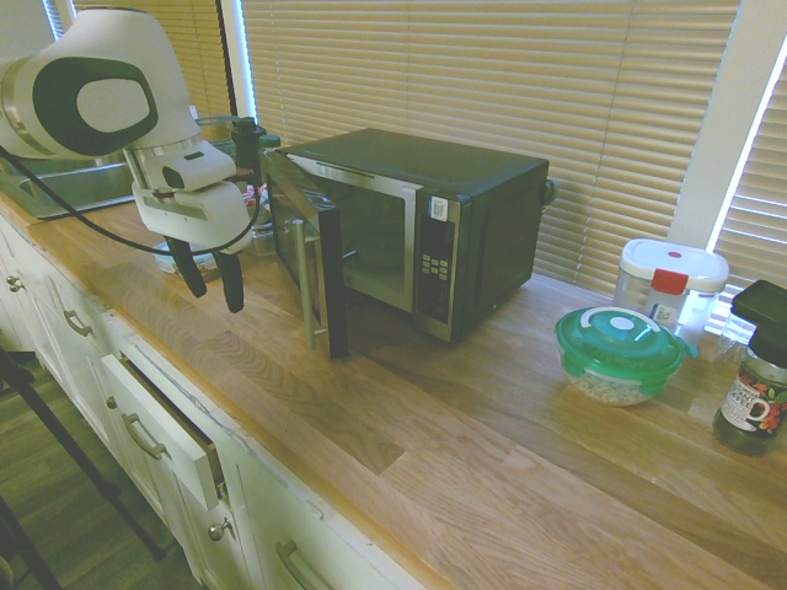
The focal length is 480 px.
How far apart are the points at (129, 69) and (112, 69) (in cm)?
2.0
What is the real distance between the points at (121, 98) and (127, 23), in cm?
8.3
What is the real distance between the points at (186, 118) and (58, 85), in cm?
13.8
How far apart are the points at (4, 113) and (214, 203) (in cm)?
19.2
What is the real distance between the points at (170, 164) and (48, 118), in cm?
11.8
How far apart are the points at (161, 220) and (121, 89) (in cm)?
19.6
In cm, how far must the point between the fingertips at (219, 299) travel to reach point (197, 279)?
4.6
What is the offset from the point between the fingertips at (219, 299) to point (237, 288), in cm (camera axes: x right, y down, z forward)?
3.9, -1.5, -4.2
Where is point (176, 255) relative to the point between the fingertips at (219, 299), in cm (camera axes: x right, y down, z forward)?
-5.5, -6.0, -1.0
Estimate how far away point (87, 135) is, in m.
0.44
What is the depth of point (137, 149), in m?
0.52
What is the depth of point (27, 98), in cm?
41.7
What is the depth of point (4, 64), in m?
0.45
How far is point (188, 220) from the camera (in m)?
0.57
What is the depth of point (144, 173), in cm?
53.5
